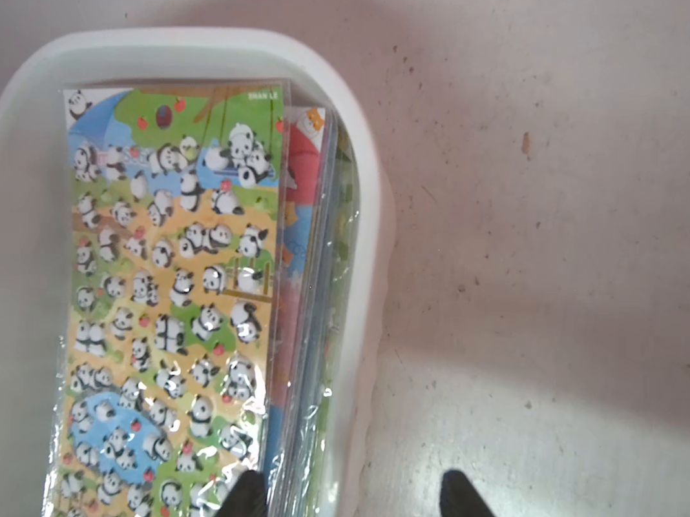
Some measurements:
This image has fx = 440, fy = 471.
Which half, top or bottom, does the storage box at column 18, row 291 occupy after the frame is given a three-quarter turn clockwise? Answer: Bottom
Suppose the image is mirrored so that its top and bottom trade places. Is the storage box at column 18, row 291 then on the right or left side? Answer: Left
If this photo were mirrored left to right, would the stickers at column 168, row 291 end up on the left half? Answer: No
